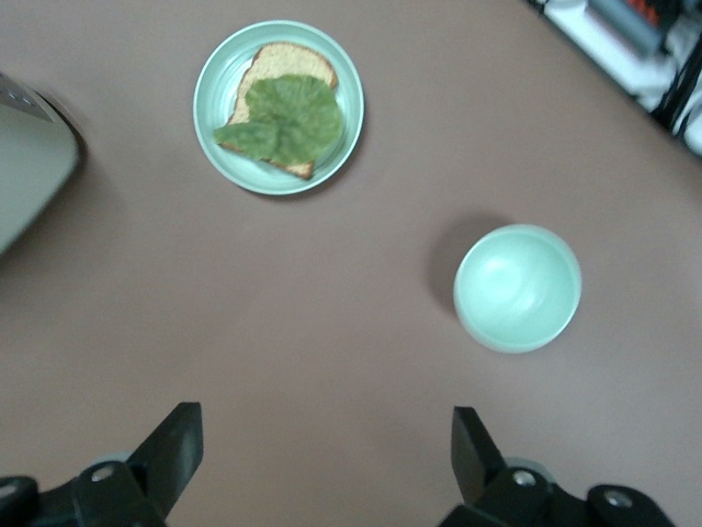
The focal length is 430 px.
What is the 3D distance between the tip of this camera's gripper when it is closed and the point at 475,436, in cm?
6.1

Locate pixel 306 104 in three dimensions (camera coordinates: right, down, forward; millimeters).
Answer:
(-55, -186, 484)

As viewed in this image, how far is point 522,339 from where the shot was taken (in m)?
0.47

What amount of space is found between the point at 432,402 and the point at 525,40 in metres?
0.45

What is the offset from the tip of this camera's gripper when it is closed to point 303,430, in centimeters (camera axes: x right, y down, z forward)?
(-5.4, 14.2, 36.8)

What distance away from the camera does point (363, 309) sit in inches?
20.60

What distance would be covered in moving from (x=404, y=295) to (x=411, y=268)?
3.5 centimetres

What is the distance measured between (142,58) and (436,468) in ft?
2.05

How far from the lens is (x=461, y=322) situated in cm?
52.1

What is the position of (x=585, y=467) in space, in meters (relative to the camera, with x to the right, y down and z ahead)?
(0.287, 0.247, 0.524)

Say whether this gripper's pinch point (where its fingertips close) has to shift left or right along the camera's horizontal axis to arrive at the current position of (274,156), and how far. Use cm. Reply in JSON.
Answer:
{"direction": "left", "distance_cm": 8.1}

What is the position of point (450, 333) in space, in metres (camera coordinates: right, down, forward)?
(0.118, 0.080, 0.522)

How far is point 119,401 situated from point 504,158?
0.57 metres

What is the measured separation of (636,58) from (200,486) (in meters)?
0.73

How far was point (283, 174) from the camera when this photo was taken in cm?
51.0

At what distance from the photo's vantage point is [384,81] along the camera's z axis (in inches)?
20.01

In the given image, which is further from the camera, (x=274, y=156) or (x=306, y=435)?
(x=306, y=435)

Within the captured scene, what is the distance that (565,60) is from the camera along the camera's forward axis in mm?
499

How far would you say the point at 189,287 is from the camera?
0.53m

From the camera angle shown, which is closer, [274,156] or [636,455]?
[274,156]

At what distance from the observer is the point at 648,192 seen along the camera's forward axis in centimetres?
50.4

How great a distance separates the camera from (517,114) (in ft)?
1.66

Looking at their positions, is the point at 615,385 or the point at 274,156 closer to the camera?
the point at 274,156

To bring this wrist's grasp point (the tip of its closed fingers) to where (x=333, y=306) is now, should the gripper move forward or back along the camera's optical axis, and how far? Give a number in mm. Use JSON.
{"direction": "forward", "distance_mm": 360}

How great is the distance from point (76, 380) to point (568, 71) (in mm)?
719
